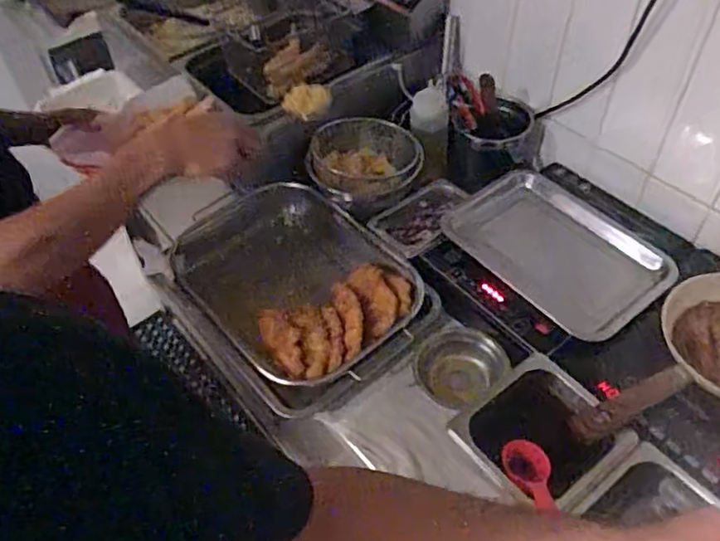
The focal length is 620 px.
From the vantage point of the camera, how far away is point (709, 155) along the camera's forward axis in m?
0.90

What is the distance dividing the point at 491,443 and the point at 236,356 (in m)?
0.37

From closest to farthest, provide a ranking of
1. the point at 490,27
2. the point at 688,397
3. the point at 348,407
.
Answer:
1. the point at 688,397
2. the point at 348,407
3. the point at 490,27

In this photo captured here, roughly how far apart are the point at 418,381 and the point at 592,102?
0.52m

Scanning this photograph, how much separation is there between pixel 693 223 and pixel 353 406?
23.18 inches

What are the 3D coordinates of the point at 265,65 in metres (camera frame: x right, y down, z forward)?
(-0.174, -0.375, 1.143)

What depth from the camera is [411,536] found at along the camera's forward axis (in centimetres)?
48.2

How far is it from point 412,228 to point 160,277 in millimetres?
418

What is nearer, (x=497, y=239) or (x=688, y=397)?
(x=688, y=397)

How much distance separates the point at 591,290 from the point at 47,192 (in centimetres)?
91.9

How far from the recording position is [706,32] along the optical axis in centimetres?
80.3

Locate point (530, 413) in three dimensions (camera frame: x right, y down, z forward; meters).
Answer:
(0.216, 0.182, 0.791)

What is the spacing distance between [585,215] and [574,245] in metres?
0.07

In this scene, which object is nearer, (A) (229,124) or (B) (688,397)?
(B) (688,397)

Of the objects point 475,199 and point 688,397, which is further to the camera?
point 475,199

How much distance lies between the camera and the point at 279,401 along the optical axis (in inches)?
33.62

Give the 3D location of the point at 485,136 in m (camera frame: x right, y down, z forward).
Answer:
(0.220, -0.234, 1.089)

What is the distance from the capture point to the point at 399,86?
3.710 feet

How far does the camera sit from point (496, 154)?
3.602 ft

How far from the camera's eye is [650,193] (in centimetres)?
98.8

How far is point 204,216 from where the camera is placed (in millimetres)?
1101

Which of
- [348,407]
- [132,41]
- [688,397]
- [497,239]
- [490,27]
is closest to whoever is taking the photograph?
[688,397]

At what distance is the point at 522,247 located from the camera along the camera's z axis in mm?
971
